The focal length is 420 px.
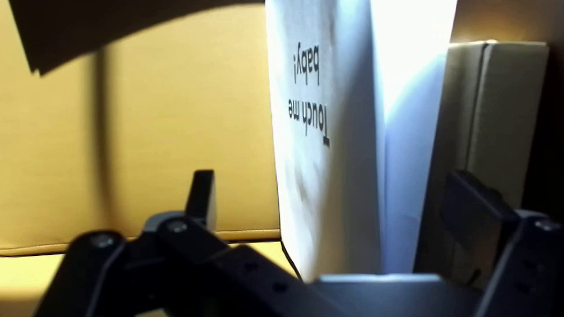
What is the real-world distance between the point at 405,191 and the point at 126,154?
0.309 m

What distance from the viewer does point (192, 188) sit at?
0.138 meters

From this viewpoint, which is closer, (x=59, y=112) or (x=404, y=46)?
(x=404, y=46)

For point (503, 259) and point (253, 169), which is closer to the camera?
point (503, 259)

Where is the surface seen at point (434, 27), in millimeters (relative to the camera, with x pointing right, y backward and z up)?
(62, -176, 54)

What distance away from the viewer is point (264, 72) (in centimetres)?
38.9

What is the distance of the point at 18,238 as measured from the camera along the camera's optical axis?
0.466 m

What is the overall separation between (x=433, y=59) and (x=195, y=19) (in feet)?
0.853

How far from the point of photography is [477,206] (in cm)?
14.2

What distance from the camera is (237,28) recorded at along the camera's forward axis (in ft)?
1.247

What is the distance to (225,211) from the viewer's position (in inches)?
17.04

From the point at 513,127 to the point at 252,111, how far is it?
0.257 meters

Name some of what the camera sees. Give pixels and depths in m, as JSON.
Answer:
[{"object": "pale book-like block", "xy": [503, 109], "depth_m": 0.170}]

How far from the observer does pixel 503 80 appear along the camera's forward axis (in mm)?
168

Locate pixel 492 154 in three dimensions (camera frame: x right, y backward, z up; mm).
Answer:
(83, -173, 2)

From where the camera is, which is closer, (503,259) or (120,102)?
(503,259)

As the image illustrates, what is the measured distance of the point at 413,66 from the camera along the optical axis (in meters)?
0.176

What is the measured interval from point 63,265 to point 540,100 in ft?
0.582
